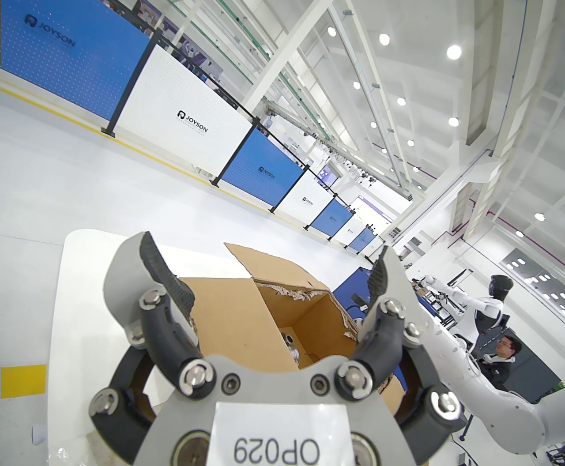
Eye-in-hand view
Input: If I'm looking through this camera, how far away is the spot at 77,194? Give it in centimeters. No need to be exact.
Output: 128 cm.
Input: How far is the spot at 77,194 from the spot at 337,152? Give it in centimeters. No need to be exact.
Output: 879 cm.
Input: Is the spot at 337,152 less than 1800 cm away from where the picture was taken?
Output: Yes.
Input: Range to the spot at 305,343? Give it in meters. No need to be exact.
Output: 0.57 m.
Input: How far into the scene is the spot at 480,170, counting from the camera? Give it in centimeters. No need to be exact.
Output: 592 cm.
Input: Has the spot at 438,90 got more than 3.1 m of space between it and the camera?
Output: Yes.
